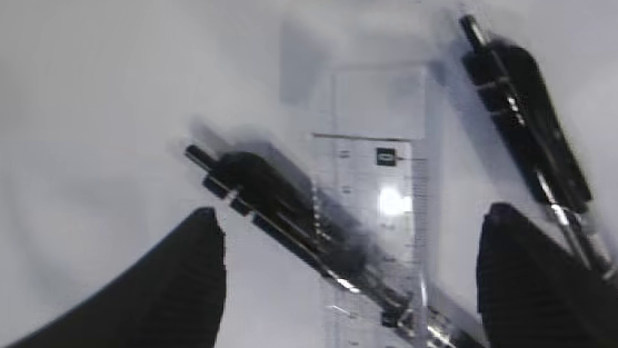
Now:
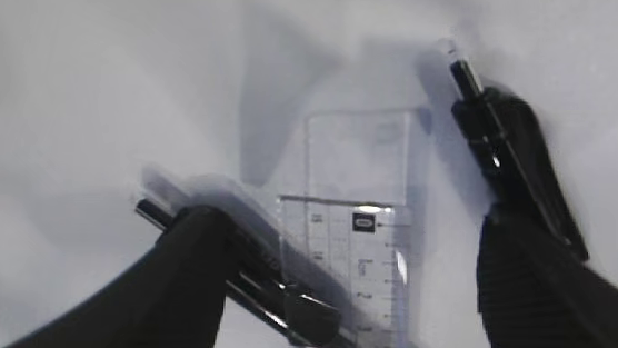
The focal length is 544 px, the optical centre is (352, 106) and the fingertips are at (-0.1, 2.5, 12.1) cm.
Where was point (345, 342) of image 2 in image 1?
[371, 277]
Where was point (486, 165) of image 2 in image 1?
[493, 108]
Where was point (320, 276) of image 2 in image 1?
[348, 209]
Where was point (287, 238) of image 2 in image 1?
[318, 173]
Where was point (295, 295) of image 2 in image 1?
[325, 232]
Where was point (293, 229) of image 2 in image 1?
[324, 165]
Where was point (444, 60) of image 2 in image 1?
[453, 15]
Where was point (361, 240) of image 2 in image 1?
[384, 174]
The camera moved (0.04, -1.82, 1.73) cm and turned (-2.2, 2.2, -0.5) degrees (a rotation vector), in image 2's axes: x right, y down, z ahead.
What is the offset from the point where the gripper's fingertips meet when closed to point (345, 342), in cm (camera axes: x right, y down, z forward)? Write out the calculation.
In image 1: (371, 277)
Lens distortion: small
Corrected for the turn = (371, 277) rotated by (2.2, -2.2, 0.5) degrees = (349, 254)
Parallax in y = 254 − 342 = -88 px
Pixels from centre = 254 − 106 = 148 px
Depth = (focal length × move down − pixels from centre × move ahead) ÷ parallax = (544 × (-1.82) − 148 × 1.73) ÷ (-88) = (-990.08 − 256.04) ÷ (-88) = -1246.12 ÷ (-88) = 14.2 cm
Right of the camera = (x − centre x) × depth ÷ focal length = (345 − 352) × 14.2 ÷ 544 = -0.2 cm
Down from the camera = (y − centre y) × depth ÷ focal length = (342 − 106) × 14.2 ÷ 544 = 6.2 cm
From the fingertips = (right, down, depth) − fingertips = (-0.2, 6.2, 14.2) − (-0.1, 2.5, 12.1) = (-0.1, 3.7, 2.1) cm
Between the fingers? no
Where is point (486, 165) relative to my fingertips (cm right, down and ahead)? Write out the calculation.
In image 1: (493, 108)
Lens distortion: small
Corrected for the turn = (493, 108) rotated by (2.2, -2.2, 0.5) degrees = (471, 88)
Parallax in y = 88 − 165 = -77 px
Pixels from centre = 88 − 106 = -18 px
Depth = (focal length × move down − pixels from centre × move ahead) ÷ parallax = (544 × (-1.82) − (-18) × 1.73) ÷ (-77) = (-990.08 − (-31.14)) ÷ (-77) = -958.94 ÷ (-77) = 12.5 cm
Right of the camera = (x − centre x) × depth ÷ focal length = (486 − 352) × 12.5 ÷ 544 = 3.1 cm
Down from the camera = (y − centre y) × depth ÷ focal length = (165 − 106) × 12.5 ÷ 544 = 1.4 cm
From the fingertips = (right, down, depth) − fingertips = (3.1, 1.4, 12.5) − (-0.1, 2.5, 12.1) = (3.2, -1.1, 0.4) cm
Between the fingers? maybe
